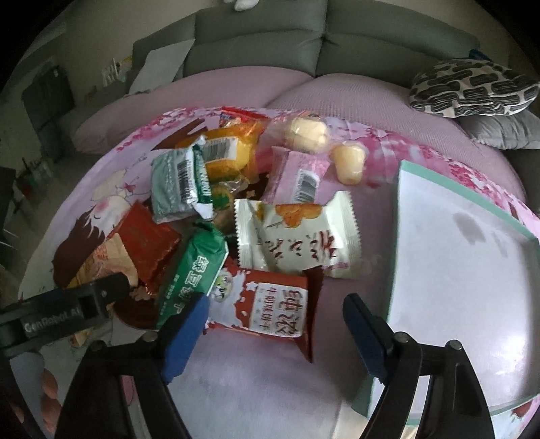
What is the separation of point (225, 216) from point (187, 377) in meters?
0.131

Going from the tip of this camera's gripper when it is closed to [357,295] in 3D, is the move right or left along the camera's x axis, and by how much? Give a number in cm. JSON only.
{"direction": "right", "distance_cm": 4.2}

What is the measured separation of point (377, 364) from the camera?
0.064 metres

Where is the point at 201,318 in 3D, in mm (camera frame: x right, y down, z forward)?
(-38, 43, 100)

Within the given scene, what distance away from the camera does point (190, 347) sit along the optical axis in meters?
0.081

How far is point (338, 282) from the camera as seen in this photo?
0.488 ft

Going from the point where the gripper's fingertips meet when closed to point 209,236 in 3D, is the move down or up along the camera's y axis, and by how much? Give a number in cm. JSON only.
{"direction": "up", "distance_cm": 3.7}

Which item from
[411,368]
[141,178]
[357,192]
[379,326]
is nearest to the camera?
[411,368]

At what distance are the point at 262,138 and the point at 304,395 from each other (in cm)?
26.0

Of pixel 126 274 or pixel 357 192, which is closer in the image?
pixel 126 274

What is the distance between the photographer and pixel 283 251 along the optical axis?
0.144 metres

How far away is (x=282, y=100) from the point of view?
1.356 feet

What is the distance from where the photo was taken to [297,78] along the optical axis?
620 millimetres

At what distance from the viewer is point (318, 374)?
11.2 centimetres

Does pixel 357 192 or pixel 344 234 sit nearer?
pixel 344 234

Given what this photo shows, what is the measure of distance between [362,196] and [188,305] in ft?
0.613

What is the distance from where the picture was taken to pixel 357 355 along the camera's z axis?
11.7 centimetres

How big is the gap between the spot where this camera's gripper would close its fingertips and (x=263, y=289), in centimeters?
0.9

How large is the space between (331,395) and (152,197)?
21.1 cm

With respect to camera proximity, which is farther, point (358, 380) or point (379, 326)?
point (358, 380)

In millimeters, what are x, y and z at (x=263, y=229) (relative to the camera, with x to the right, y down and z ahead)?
(-7, -6, 147)

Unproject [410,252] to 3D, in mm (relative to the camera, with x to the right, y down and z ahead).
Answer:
(120, 12, 153)

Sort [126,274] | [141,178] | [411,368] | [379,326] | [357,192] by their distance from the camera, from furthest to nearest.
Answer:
[141,178] > [357,192] > [126,274] > [379,326] > [411,368]

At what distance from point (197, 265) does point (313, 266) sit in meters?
0.076

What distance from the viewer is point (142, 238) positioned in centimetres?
17.0

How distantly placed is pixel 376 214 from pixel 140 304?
0.231 metres

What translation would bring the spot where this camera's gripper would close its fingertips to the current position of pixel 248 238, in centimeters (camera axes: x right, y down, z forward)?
(-2.0, -3.6, 2.3)
